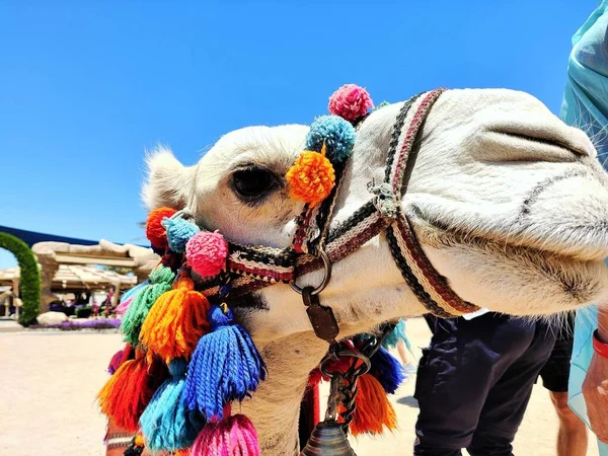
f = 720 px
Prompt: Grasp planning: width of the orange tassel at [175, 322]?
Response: 6.2 centimeters

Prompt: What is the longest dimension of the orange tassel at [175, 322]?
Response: 9.4 centimeters

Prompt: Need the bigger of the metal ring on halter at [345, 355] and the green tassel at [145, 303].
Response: the green tassel

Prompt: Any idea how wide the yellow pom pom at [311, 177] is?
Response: 5.0 centimeters

